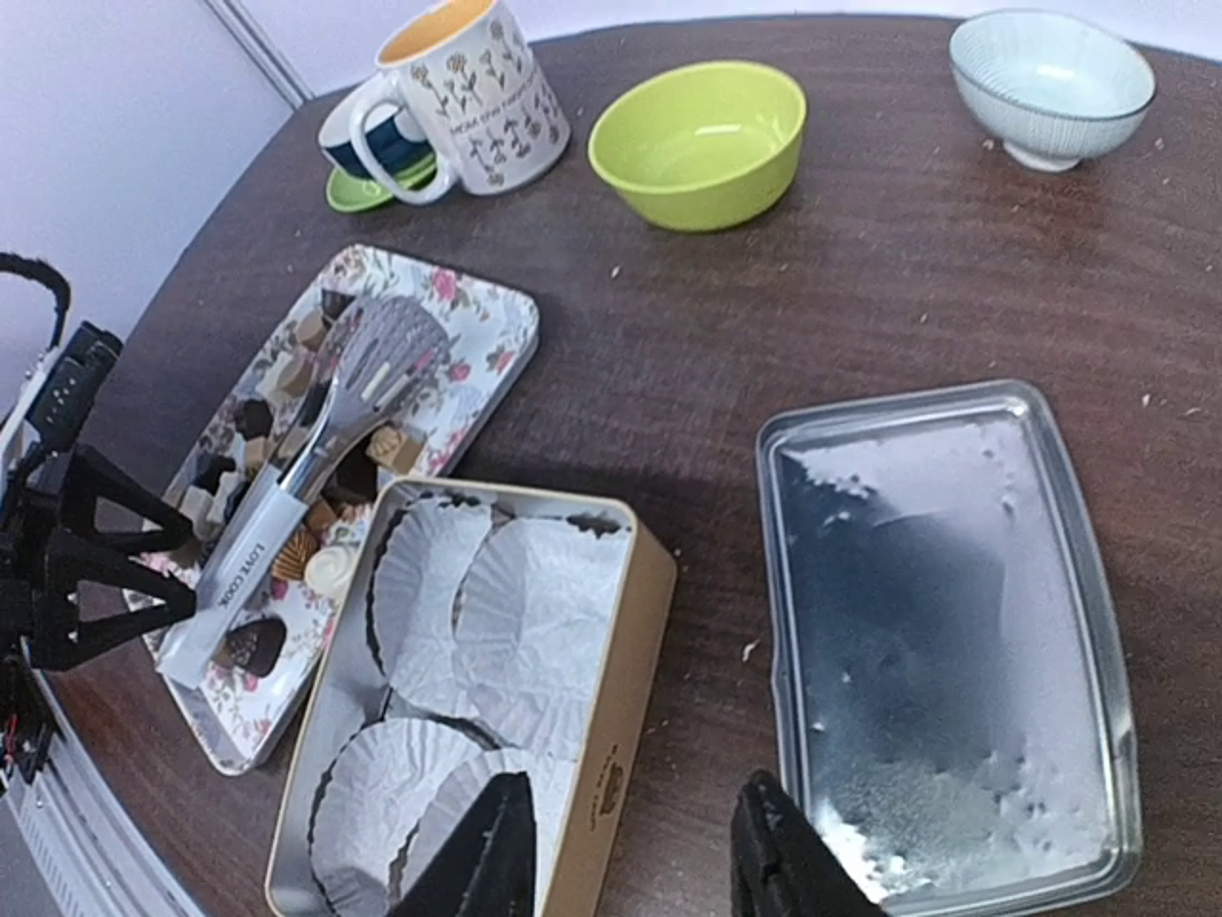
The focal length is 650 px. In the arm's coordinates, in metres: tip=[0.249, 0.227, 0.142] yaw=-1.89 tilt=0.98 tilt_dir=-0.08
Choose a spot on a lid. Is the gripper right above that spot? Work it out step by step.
Lid: pixel (951, 686)
Where the gripper would land: (759, 793)
Gap right in the image ≈ 0.071 m
Gap up in the image ≈ 0.028 m
Image right, in the arm's axes = (cos(yaw), sin(yaw)) = (cos(-1.89), sin(-1.89)) = (-0.314, -0.949)
Image up, in the arm's axes = (-sin(yaw), cos(yaw)) = (0.949, -0.314)
Move = gap right × image right + gap up × image up = 0.071 × (-0.314, -0.949) + 0.028 × (0.949, -0.314) = (0.004, -0.076) m
Target = tip + move = (0.249, 0.227) + (0.004, -0.076) = (0.253, 0.151) m
Length of the move = √(0.004² + (-0.076)²) = 0.076 m
Lined up (within 0.02 m)? 0.076 ≥ 0.02, so no
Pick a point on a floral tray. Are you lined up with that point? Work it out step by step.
Floral tray: pixel (239, 711)
Where the gripper would land: (759, 793)
Gap right in the image ≈ -0.264 m
Gap up in the image ≈ 0.029 m
Image right, in the arm's axes = (cos(yaw), sin(yaw)) = (cos(-1.89), sin(-1.89)) = (-0.314, -0.949)
Image up, in the arm's axes = (-sin(yaw), cos(yaw)) = (0.949, -0.314)
Move = gap right × image right + gap up × image up = -0.264 × (-0.314, -0.949) + 0.029 × (0.949, -0.314) = (0.110, 0.241) m
Target = tip + move = (0.249, 0.227) + (0.110, 0.241) = (0.359, 0.468) m
Length of the move = √(0.110² + 0.241²) = 0.265 m
Lined up (within 0.02 m)? 0.265 ≥ 0.02, so no
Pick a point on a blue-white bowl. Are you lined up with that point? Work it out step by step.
Blue-white bowl: pixel (1051, 85)
Where the gripper would land: (759, 793)
Gap right in the image ≈ 0.220 m
Gap up in the image ≈ 0.307 m
Image right, in the arm's axes = (cos(yaw), sin(yaw)) = (cos(-1.89), sin(-1.89)) = (-0.314, -0.949)
Image up, in the arm's axes = (-sin(yaw), cos(yaw)) = (0.949, -0.314)
Move = gap right × image right + gap up × image up = 0.220 × (-0.314, -0.949) + 0.307 × (0.949, -0.314) = (0.222, -0.305) m
Target = tip + move = (0.249, 0.227) + (0.222, -0.305) = (0.471, -0.078) m
Length of the move = √(0.222² + (-0.305)²) = 0.377 m
Lined up (within 0.02 m)? 0.377 ≥ 0.02, so no
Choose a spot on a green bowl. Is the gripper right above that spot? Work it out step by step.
Green bowl: pixel (697, 144)
Where the gripper would land: (759, 793)
Gap right in the image ≈ 0.009 m, ignoring height (the point only appears left of the landing spot because of the viewpoint)
Gap up in the image ≈ 0.326 m
Image right, in the arm's axes = (cos(yaw), sin(yaw)) = (cos(-1.89), sin(-1.89)) = (-0.314, -0.949)
Image up, in the arm's axes = (-sin(yaw), cos(yaw)) = (0.949, -0.314)
Move = gap right × image right + gap up × image up = 0.009 × (-0.314, -0.949) + 0.326 × (0.949, -0.314) = (0.307, -0.111) m
Target = tip + move = (0.249, 0.227) + (0.307, -0.111) = (0.556, 0.116) m
Length of the move = √(0.307² + (-0.111)²) = 0.326 m
Lined up (within 0.02 m)? 0.326 ≥ 0.02, so no
